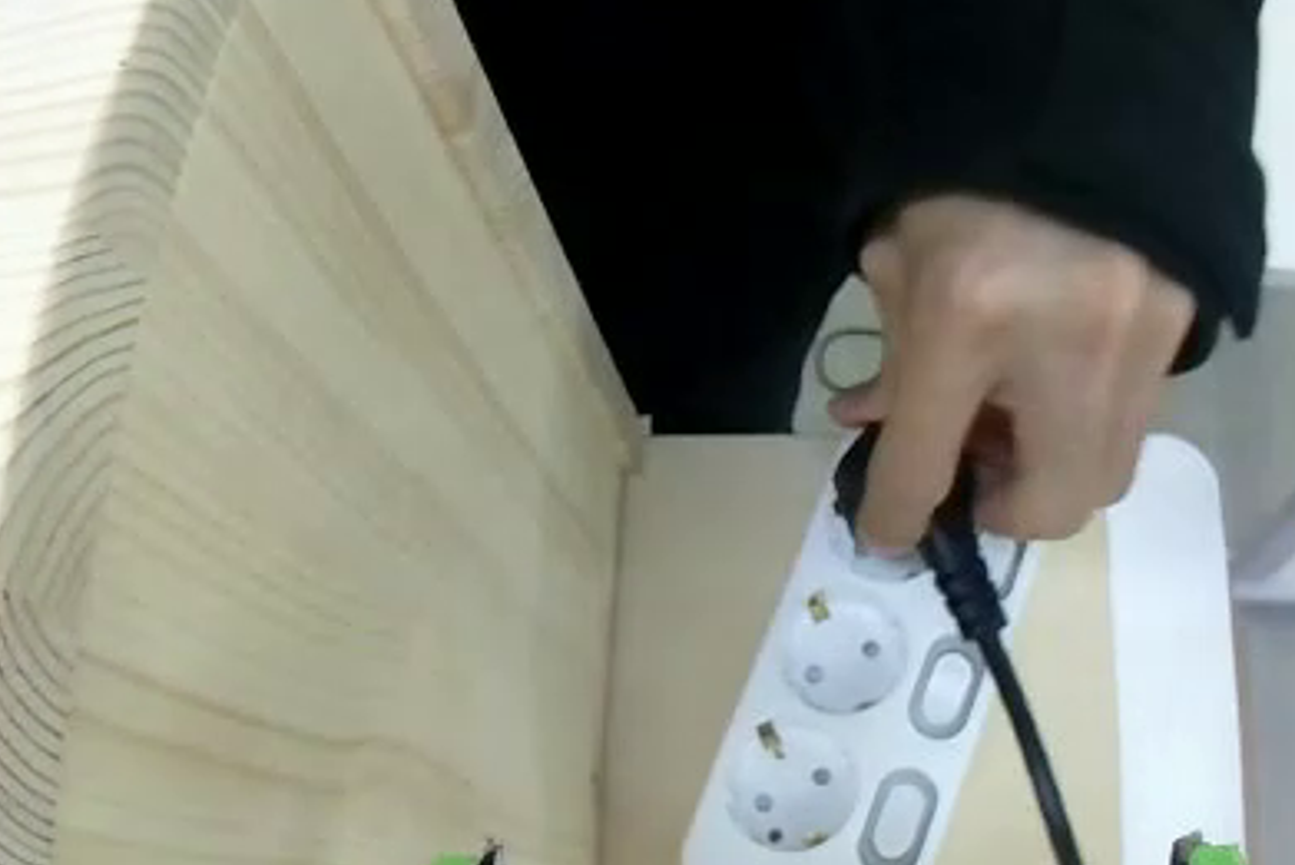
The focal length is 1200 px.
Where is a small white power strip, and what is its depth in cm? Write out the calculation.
Location: (819, 826)
Edge pixels: (746, 685), (966, 770)
Apparent size = sqrt((966 - 746)**2 + (770 - 685)**2) = 236 px
Actual size ~ 6.9 cm
Depth = focal length * actual size / apparent size = 1200 * 6.9 / 236 = 35.1 cm
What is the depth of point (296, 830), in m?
0.166
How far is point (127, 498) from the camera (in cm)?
12.2
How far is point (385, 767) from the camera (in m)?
0.201
